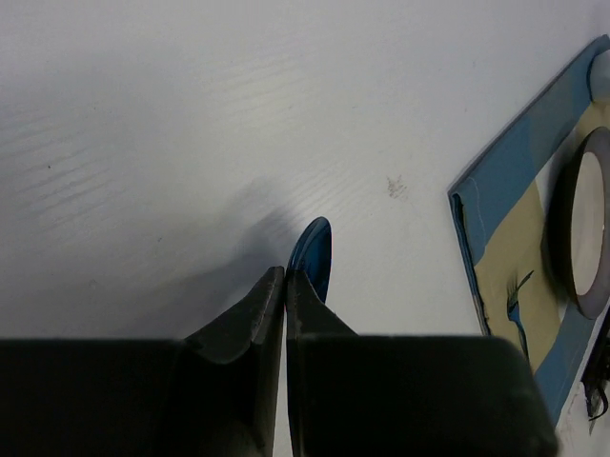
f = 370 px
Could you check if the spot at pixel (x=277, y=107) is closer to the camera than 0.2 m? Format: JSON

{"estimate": true}

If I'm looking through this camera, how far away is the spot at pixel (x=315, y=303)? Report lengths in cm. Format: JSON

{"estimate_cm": 10}

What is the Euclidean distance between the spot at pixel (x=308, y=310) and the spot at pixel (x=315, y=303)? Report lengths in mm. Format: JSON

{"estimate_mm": 7}

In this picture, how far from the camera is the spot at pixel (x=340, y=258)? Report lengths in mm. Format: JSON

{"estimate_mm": 199}

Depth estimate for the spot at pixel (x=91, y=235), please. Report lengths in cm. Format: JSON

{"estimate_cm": 12}

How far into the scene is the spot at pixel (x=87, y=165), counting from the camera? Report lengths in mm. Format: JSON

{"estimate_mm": 120}

